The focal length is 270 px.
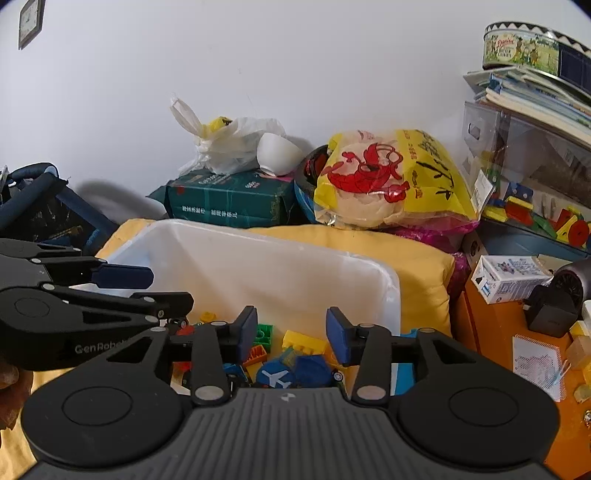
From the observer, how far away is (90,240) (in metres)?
0.710

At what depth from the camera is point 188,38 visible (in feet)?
1.659

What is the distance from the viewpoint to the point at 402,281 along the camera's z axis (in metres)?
0.305

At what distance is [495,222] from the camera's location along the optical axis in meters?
0.311

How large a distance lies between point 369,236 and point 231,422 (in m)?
0.371

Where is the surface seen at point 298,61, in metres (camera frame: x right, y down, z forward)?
(0.012, -0.405, 0.498)

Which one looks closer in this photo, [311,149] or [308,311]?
[308,311]

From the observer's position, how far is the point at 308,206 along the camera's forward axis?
0.481 metres

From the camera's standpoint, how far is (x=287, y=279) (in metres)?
0.282

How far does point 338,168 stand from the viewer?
0.392 m

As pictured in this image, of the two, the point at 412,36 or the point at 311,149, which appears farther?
the point at 311,149

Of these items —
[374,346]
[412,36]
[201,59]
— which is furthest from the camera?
[201,59]

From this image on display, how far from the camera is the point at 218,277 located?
0.314m

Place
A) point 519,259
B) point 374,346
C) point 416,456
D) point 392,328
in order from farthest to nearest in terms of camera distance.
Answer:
point 519,259
point 392,328
point 374,346
point 416,456

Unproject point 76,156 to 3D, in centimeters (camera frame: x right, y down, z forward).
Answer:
(-86.5, -36.8, 80.2)

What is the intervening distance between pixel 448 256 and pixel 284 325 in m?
0.220

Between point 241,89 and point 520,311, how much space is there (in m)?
0.682

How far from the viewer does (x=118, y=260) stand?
0.239 m

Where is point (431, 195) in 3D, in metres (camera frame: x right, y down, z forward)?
(0.194, -0.074, 0.346)

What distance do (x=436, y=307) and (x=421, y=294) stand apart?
0.088 feet

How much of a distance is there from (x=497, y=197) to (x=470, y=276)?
129mm

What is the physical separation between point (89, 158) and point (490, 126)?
3.859ft

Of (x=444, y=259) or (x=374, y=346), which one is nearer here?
(x=374, y=346)
